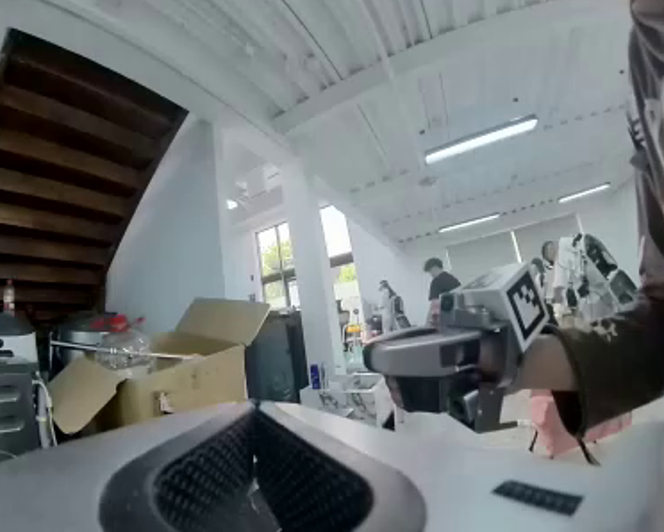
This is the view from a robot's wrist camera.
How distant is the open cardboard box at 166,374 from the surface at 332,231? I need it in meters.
4.25 meters
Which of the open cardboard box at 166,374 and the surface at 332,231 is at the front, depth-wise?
the open cardboard box at 166,374
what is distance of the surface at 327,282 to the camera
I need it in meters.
2.24 meters
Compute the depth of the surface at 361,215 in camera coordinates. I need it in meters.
4.31 meters
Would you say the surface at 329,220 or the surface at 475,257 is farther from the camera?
the surface at 475,257
